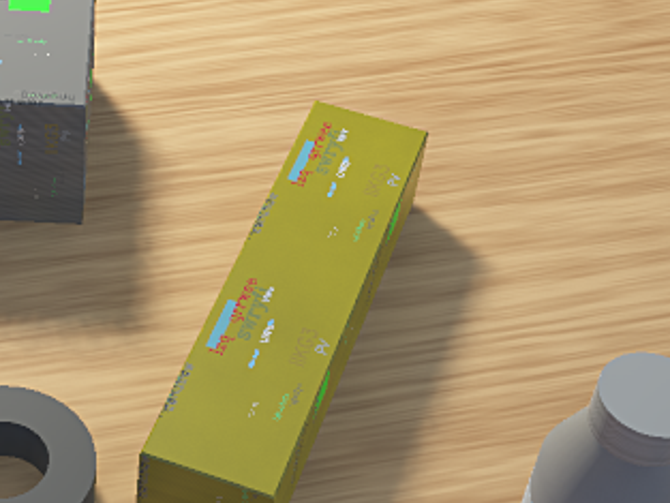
I want to know how far pixel (279, 358) is from the camera. Round it.
23 in.
how far pixel (623, 99) from pixel (101, 302)
Round it.
10 in.
How far does pixel (320, 140) lie from the point of view of this shot? Round it.
26 in.
Is distance camera to pixel (127, 290) smaller than 10 in? Return a boolean.
False
From pixel (127, 290), how far is pixel (305, 362)? Round it.
4 in.
What's the length of the vector from pixel (373, 159) to pixel (279, 358)? Round it.
4 in.
depth of pixel (373, 159)
Round it.
26 in.
